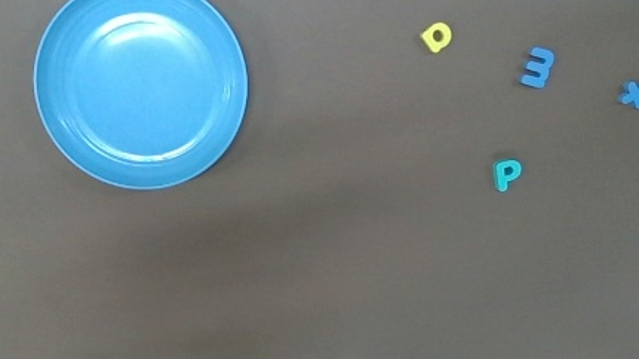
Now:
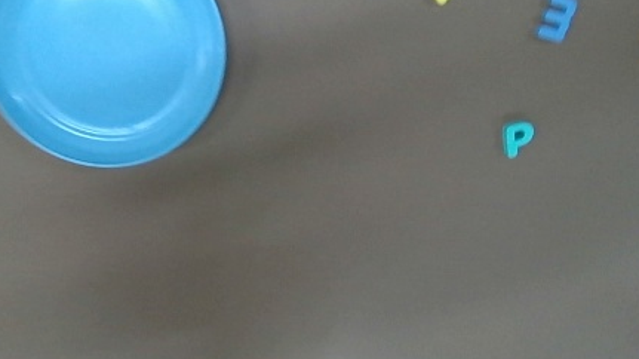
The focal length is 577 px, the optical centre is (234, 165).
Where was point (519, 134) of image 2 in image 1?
[508, 170]
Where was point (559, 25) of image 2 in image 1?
[540, 74]
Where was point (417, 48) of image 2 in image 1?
[414, 91]
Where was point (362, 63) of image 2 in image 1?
[366, 103]
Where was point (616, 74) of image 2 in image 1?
[593, 119]
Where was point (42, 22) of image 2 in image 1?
[90, 61]
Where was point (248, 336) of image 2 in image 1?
[260, 356]
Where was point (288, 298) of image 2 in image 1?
[298, 320]
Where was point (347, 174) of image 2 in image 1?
[353, 203]
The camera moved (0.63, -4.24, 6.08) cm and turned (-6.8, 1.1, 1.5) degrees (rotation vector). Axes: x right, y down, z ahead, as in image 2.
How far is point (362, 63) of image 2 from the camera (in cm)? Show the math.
In image 1: (366, 103)
Lens distortion: small
With the camera's turn undone = (366, 103) rotated by (6.8, -1.1, -1.5) degrees = (354, 30)
Parallax in y = 30 − 63 = -33 px
Pixels from centre = 30 − 165 = -135 px
Depth = (focal length × move down − pixels from centre × move ahead) / parallax = (577 × (-4.24) − (-135) × 6.08) / (-33) = (-2446.48 − (-820.8)) / (-33) = -1625.68 / (-33) = 49.3 cm
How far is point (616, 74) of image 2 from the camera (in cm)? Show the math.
In image 1: (593, 119)
Lens distortion: small
With the camera's turn undone = (593, 119) rotated by (6.8, -1.1, -1.5) degrees = (582, 41)
Parallax in x = 582 − 616 = -34 px
Pixels from centre = 582 − 234 = 348 px
Depth = (focal length × move right − pixels from centre × move ahead) / parallax = (577 × 0.63 − 348 × 6.08) / (-34) = (363.51 − 2115.84) / (-34) = -1752.33 / (-34) = 51.5 cm
